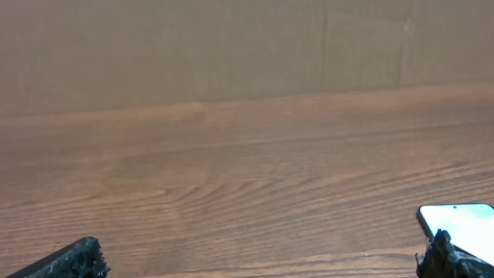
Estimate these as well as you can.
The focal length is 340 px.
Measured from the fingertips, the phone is 0.293 metres away.
